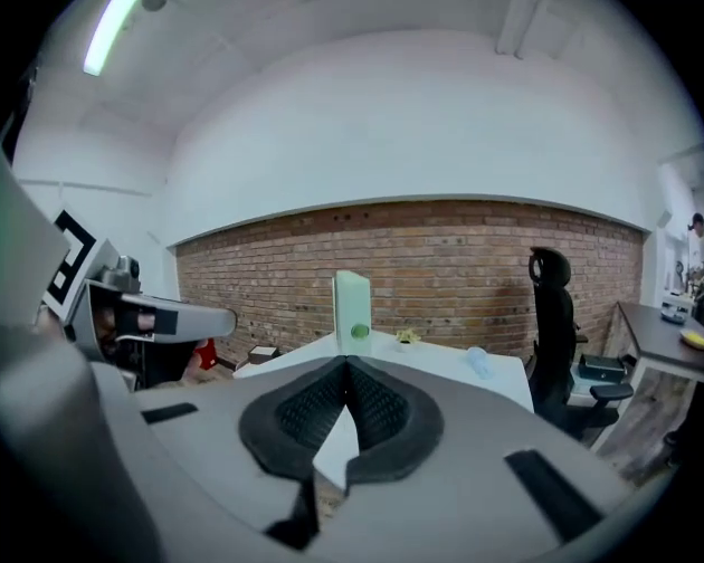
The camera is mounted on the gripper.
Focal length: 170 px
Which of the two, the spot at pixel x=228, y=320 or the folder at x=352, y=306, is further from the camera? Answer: folder at x=352, y=306
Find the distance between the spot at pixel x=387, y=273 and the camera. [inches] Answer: 38.2
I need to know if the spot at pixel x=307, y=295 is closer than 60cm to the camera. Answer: no
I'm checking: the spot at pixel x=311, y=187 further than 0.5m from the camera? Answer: yes
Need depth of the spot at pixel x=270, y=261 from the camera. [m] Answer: 1.169
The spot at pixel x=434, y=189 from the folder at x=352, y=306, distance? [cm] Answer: 79.2
